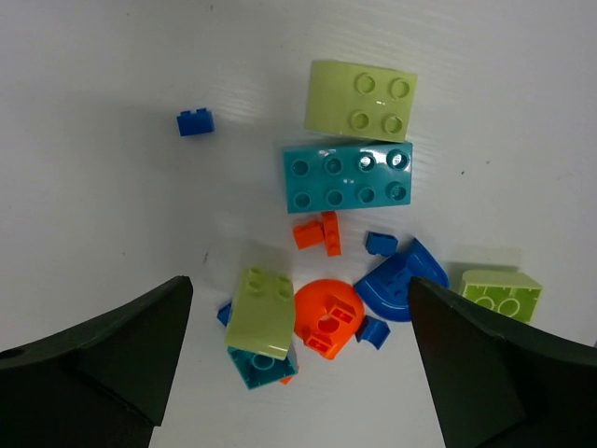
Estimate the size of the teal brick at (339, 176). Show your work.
Real size ≈ 6.3 cm
Edges: (284, 180), (412, 172)
Size in pixels = sqrt((412 - 284)^2 + (180 - 172)^2) = 128 px
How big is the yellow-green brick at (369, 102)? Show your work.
Real size ≈ 4.9 cm
Edges: (309, 94), (411, 108)
Size in pixels = sqrt((411 - 309)^2 + (108 - 94)^2) = 103 px
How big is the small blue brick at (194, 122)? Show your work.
Real size ≈ 1.7 cm
Edges: (177, 125), (213, 119)
Size in pixels = sqrt((213 - 177)^2 + (125 - 119)^2) = 36 px
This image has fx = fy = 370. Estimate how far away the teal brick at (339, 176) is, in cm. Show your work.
Depth = focal length * real size / size in pixels = 370 * 6.3 / 128 = 18.2 cm
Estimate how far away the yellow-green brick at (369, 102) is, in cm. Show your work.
Depth = focal length * real size / size in pixels = 370 * 4.9 / 103 = 17.6 cm
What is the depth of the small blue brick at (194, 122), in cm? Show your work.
Depth = focal length * real size / size in pixels = 370 * 1.7 / 36 = 17.5 cm
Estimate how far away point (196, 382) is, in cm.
24.0
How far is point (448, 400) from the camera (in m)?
0.110
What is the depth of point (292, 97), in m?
0.183
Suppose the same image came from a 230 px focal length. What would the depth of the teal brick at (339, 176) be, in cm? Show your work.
Depth = focal length * real size / size in pixels = 230 * 6.3 / 128 = 11.3 cm
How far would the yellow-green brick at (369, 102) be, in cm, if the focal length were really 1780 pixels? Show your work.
Depth = focal length * real size / size in pixels = 1780 * 4.9 / 103 = 84.7 cm
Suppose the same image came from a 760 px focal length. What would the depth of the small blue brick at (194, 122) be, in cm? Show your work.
Depth = focal length * real size / size in pixels = 760 * 1.7 / 36 = 35.9 cm
